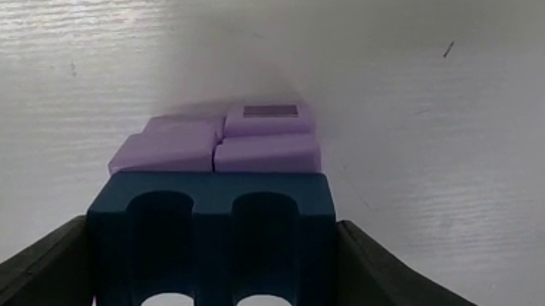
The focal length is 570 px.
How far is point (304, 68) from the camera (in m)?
0.21
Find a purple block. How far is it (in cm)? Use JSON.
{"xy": [182, 148], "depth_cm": 16.4}
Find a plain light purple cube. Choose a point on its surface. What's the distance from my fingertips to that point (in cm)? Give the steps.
Where the fingertips would meet: pixel (212, 233), depth ≈ 14.9 cm
Plain light purple cube: pixel (278, 153), depth ≈ 15.9 cm
Forward = object depth - fingertip depth = 15.9 - 14.9 = 1.0 cm
Right of the fingertips ≈ 1.8 cm
Down from the fingertips ≈ -2.1 cm
Distance = √(forward² + right² + down²) = √(1.0² + 1.8² + (-2.1)²) = 2.9 cm
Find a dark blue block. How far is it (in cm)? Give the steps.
Position in the image: (220, 240)
Edge pixels: (91, 246), (334, 249)
Size in the image = √((334 - 91)² + (249 - 246)²) = 243 px
Real size ≈ 5.8 cm
Distance = focal length × real size / size in the image = 570 × 5.8 / 243 = 13.6 cm
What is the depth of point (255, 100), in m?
0.21
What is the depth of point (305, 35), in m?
0.20
